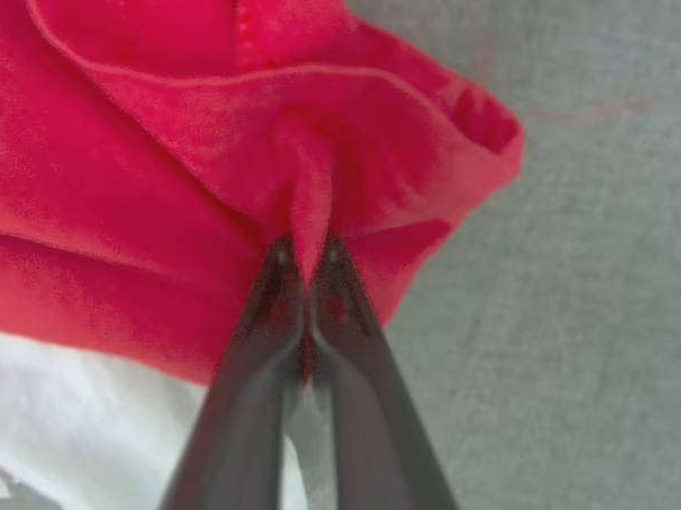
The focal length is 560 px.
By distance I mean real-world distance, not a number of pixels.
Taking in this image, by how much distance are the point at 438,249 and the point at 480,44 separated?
0.142 ft

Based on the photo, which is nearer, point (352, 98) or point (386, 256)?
point (352, 98)

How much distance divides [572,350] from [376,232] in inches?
2.15

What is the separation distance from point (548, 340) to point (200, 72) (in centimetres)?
9.5

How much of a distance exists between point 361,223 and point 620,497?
0.337ft

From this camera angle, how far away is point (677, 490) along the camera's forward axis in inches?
5.78

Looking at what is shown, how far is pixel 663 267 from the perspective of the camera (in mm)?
121

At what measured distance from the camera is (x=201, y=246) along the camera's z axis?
4.23 inches

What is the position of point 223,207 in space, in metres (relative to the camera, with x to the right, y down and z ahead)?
(-0.024, -0.010, 0.108)

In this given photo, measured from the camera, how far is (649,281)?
123 mm

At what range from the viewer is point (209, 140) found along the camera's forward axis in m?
0.098

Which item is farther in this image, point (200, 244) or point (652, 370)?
point (652, 370)

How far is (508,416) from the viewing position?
0.458 feet

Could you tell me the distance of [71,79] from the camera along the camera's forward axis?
0.304 ft

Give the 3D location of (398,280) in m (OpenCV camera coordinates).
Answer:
(0.012, 0.005, 0.120)

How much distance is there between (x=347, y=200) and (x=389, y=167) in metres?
0.011

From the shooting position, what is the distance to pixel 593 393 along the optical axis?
0.136 meters

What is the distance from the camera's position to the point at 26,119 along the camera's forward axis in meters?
0.090

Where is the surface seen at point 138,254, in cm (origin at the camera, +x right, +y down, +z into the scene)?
(-3.8, 0.0, 10.1)

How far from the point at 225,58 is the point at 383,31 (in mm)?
30

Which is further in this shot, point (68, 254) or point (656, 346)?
point (656, 346)
